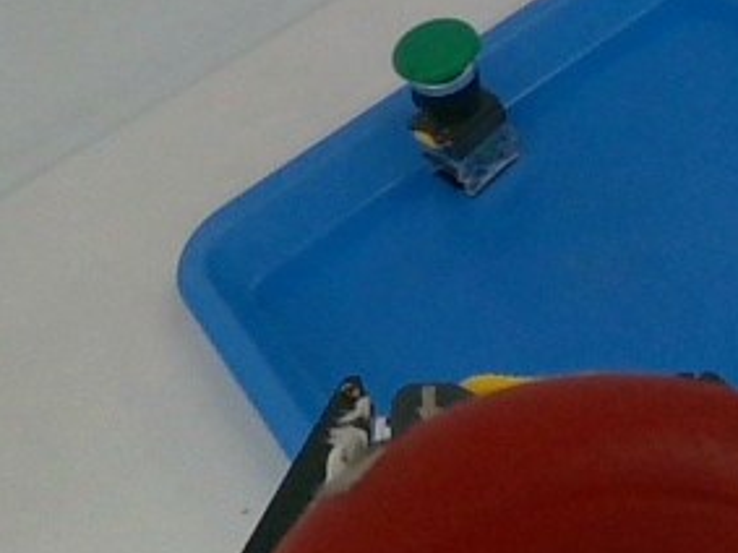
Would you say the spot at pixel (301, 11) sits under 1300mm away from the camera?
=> yep
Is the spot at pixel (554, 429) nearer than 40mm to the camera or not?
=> nope
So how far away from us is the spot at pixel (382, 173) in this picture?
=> In camera coordinates, the spot at pixel (382, 173) has a depth of 490mm.
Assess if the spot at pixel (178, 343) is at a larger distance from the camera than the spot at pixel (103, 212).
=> nope
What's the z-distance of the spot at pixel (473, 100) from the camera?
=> The camera is separated from the spot at pixel (473, 100) by 446mm.
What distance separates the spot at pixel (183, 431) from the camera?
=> The spot at pixel (183, 431) is at a depth of 448mm.
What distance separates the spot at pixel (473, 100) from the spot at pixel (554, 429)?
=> From the spot at pixel (473, 100) to the spot at pixel (554, 429) it is 386mm.
